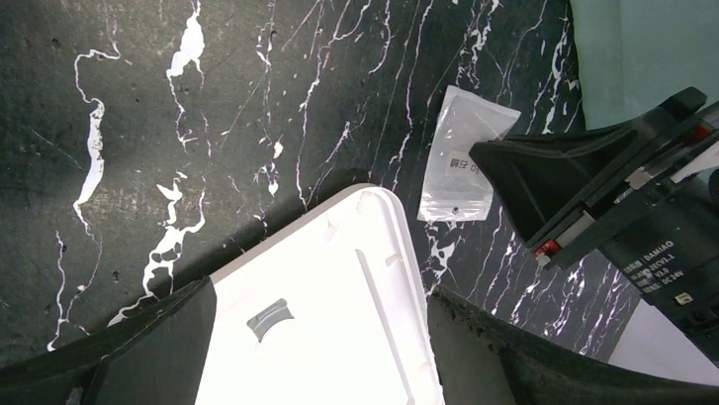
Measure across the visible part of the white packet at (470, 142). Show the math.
Physical size ≈ 9.3 cm
Edge pixels: (445, 220), (484, 100)
Size in pixels = sqrt((484 - 445)^2 + (220 - 100)^2) = 126 px
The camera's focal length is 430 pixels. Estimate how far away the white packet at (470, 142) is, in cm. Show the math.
Distance from the camera = focal length * physical size / size in pixels = 430 * 9.3 / 126 = 31.7 cm
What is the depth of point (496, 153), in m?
0.281
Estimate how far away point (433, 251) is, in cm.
34.5
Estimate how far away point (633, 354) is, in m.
0.678
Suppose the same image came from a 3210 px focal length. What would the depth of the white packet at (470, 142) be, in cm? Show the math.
Distance from the camera = focal length * physical size / size in pixels = 3210 * 9.3 / 126 = 236.9 cm
